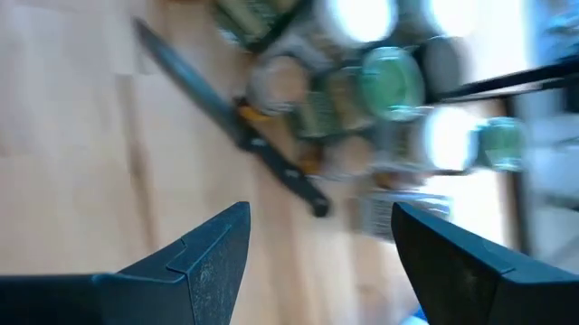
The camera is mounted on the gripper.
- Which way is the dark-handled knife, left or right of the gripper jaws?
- Left.
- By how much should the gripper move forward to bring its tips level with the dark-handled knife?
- 13.3 centimeters.
